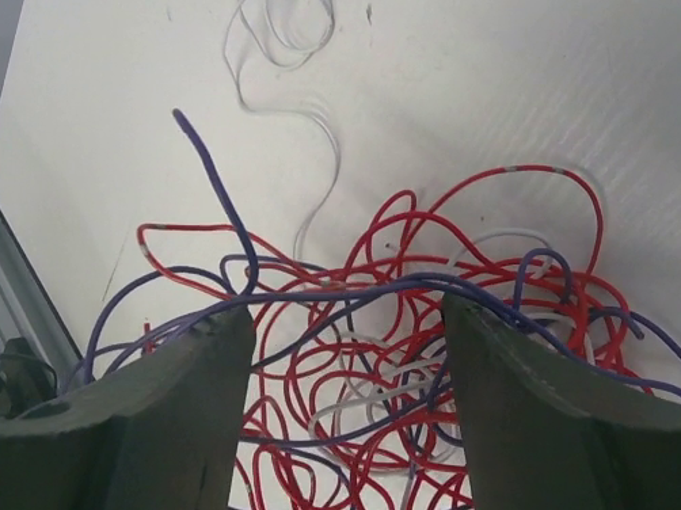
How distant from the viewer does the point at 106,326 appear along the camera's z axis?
329mm

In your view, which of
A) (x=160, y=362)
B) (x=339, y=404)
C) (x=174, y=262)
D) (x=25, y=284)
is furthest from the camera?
(x=25, y=284)

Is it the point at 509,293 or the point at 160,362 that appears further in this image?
the point at 509,293

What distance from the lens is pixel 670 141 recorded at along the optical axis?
13.8 centimetres

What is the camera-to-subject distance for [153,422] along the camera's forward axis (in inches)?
3.05

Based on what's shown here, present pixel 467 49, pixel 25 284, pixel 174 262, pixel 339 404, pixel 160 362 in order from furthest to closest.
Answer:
pixel 25 284 → pixel 174 262 → pixel 339 404 → pixel 467 49 → pixel 160 362

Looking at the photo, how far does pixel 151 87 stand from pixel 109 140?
52 millimetres

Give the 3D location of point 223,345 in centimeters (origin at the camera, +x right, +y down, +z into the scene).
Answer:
(-2.5, 2.0, 11.6)

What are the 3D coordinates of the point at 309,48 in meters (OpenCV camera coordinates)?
(-0.012, -0.084, 0.214)

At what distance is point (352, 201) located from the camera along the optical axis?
8.07 inches

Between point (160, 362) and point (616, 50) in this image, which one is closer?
point (160, 362)

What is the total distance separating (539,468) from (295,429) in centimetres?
16.3

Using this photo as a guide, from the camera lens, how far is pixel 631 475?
51 millimetres

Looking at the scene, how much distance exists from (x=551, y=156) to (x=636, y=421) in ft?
0.369

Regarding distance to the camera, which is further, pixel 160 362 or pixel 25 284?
pixel 25 284

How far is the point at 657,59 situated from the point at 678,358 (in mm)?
81

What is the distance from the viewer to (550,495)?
0.072 metres

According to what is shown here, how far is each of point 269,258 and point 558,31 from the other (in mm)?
139

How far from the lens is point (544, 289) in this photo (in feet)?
0.513

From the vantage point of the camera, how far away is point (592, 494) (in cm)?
6.0

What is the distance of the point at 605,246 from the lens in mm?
150

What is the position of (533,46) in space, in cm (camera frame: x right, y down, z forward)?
(5.9, -6.4, 15.9)

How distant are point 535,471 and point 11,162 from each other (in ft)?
1.462
